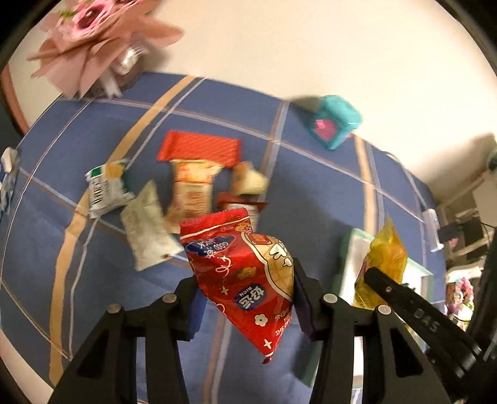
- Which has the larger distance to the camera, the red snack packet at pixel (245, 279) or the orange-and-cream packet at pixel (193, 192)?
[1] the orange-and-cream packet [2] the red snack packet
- 1
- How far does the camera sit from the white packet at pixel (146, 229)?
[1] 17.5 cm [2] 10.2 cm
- 1
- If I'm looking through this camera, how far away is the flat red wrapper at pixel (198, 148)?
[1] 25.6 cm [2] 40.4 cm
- 1
